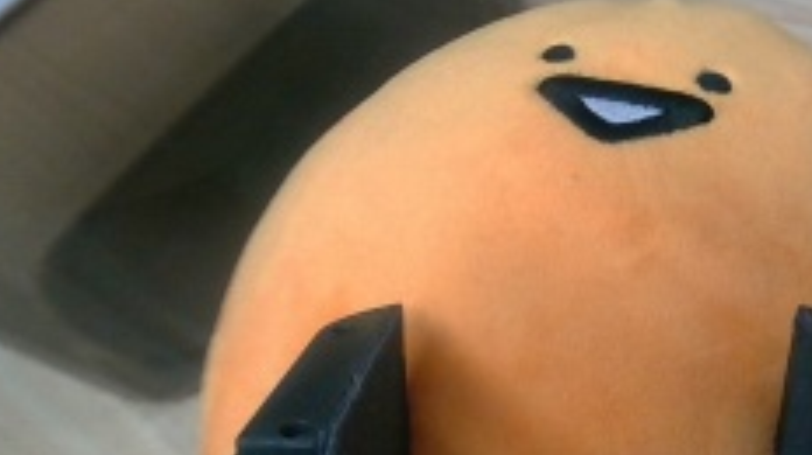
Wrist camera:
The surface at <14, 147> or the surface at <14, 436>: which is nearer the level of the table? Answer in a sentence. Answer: It's the surface at <14, 436>.
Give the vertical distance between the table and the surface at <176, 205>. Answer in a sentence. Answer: Its height is 5.7cm.
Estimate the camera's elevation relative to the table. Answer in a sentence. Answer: The camera is at 17.8cm.
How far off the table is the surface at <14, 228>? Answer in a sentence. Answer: It's 8.1cm up.
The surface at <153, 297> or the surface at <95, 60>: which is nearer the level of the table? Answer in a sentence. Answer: The surface at <153, 297> is lower.
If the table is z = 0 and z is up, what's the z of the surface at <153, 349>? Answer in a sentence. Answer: Its height is 2.5cm.
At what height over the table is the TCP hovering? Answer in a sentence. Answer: The tips are 8.0cm up.
